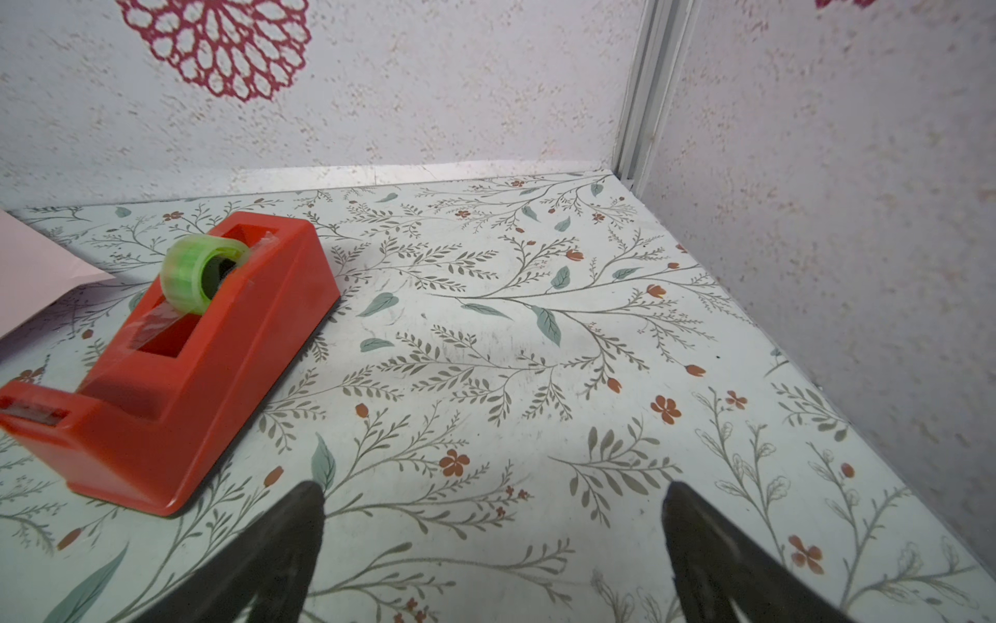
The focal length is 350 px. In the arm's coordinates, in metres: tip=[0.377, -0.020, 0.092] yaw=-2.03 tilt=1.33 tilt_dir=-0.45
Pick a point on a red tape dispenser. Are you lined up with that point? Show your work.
Red tape dispenser: at (177, 366)
Where the gripper would land if lowered straight down: (494, 588)
Gap right in the picture ~ -0.148 m
Gap up in the picture ~ 0.066 m
Picture right, in the arm's axes = (cos(yaw), sin(yaw)) = (cos(-2.03), sin(-2.03)) = (-0.443, -0.896)
Picture up, in the arm's axes = (-sin(yaw), cos(yaw)) = (0.896, -0.443)
Move = gap right * picture right + gap up * picture up = -0.148 * (-0.443, -0.896) + 0.066 * (0.896, -0.443) = (0.125, 0.103) m
New position = tip + move = (0.377, -0.020) + (0.125, 0.103) = (0.502, 0.083) m
Length of the move = sqrt(0.125**2 + 0.103**2) = 0.162 m
Lined up (within 0.02 m)? 0.162 >= 0.02, so no
